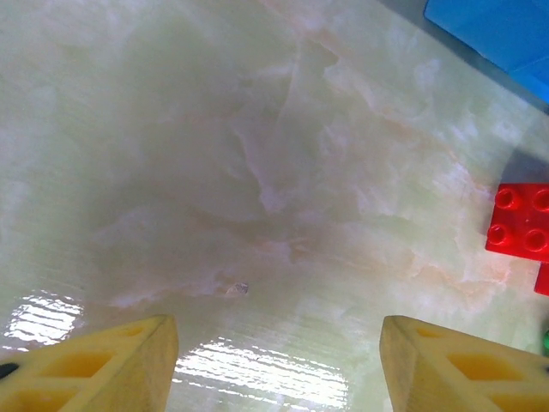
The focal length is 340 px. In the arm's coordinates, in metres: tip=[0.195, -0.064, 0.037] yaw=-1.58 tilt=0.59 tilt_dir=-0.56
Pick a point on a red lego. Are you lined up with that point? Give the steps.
Red lego: pixel (521, 219)
Where the gripper would land: (253, 287)
Gap right in the picture ≈ 0.112 m
Gap up in the picture ≈ 0.025 m
Picture right, in the arm's axes = (cos(yaw), sin(yaw)) = (cos(-1.58), sin(-1.58)) = (-0.009, -1.000)
Picture up, in the arm's axes = (-sin(yaw), cos(yaw)) = (1.000, -0.009)
Move = gap right * picture right + gap up * picture up = 0.112 * (-0.009, -1.000) + 0.025 * (1.000, -0.009) = (0.024, -0.112) m
New position = tip + move = (0.195, -0.064) + (0.024, -0.112) = (0.219, -0.176) m
Length of the move = sqrt(0.024^2 + (-0.112)^2) = 0.115 m
Lined up (within 0.02 m)? 0.115 >= 0.02, so no
